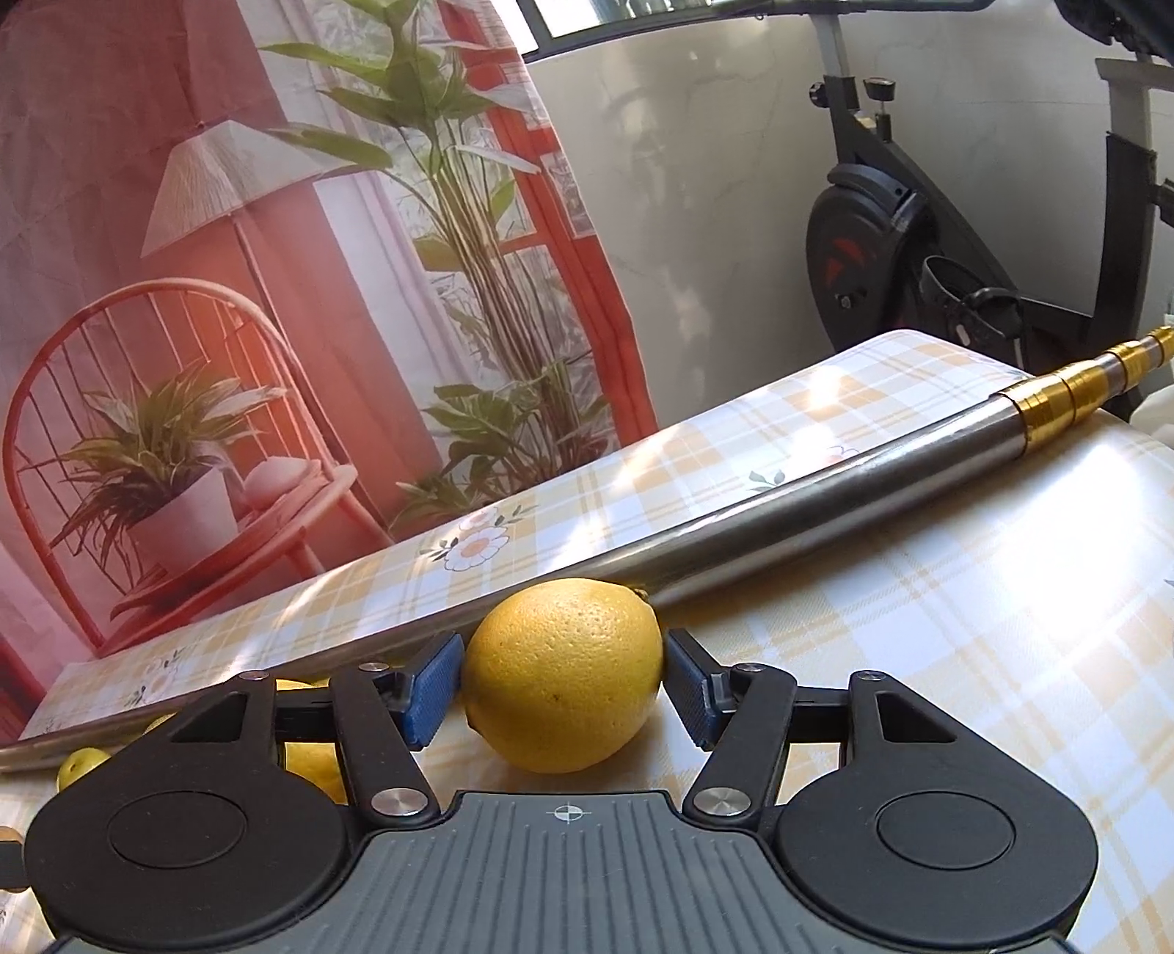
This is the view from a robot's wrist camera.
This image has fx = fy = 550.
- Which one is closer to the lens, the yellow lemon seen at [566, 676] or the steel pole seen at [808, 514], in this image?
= yellow lemon
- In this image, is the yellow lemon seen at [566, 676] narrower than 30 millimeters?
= no
